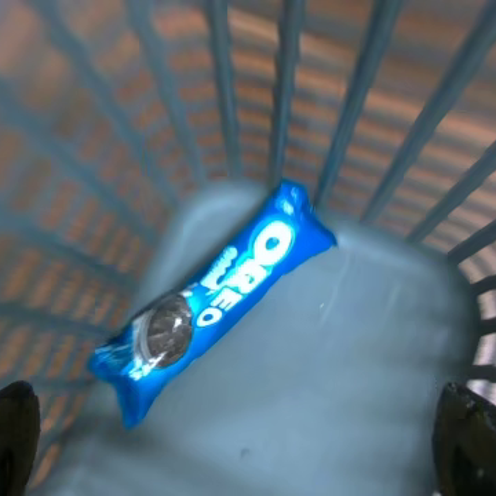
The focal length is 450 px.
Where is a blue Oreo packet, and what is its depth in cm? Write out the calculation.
Pixel: (170, 332)
Edges: (114, 388), (312, 212)
Size in pixels = √((312 - 114)² + (388 - 212)²) = 265 px
True size ≈ 17.5 cm
Distance = focal length · true size / size in pixels = 450 · 17.5 / 265 = 29.7 cm
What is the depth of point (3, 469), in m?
0.081
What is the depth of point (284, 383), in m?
0.312
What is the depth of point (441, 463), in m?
0.084
